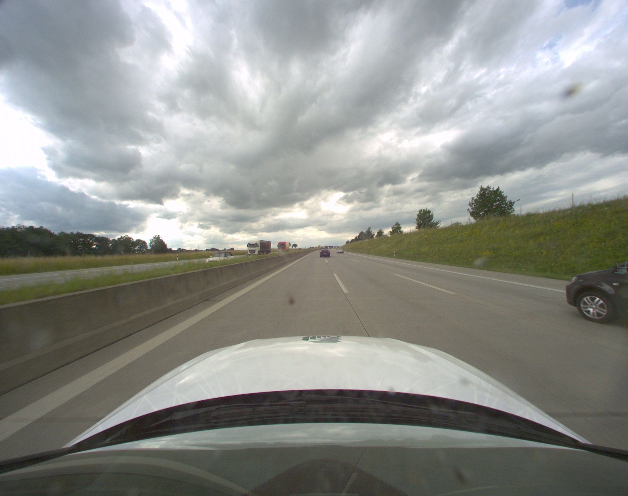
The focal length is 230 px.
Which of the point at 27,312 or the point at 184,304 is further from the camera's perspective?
the point at 184,304

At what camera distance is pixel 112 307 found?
406 centimetres

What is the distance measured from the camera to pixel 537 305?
6021 millimetres

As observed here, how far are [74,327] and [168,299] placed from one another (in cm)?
207

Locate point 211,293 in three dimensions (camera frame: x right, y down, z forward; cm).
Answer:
(-341, 146, 748)

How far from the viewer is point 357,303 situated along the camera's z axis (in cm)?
647

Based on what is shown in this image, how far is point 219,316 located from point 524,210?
113 ft

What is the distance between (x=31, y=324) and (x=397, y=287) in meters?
9.02

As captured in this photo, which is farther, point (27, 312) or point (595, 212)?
point (595, 212)

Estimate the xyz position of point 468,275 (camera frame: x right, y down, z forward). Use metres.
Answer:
(8.20, 1.53, 12.81)

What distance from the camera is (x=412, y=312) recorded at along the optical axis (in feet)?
18.0

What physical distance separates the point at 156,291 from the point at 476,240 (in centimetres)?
3117

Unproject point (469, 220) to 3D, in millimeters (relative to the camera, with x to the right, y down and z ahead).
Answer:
(24025, -4176, 37314)

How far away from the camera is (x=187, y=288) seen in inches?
249

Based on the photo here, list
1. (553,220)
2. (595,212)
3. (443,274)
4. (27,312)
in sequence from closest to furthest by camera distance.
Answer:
(27,312) < (443,274) < (595,212) < (553,220)

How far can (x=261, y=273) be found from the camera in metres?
14.1

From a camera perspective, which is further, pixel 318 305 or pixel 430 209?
pixel 430 209

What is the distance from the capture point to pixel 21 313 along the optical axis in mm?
2844

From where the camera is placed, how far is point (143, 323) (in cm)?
462

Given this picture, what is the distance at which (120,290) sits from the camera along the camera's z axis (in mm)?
4204

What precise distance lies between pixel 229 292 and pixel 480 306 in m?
7.65

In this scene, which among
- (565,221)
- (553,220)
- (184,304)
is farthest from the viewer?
(553,220)

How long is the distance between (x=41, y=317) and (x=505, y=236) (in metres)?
30.8
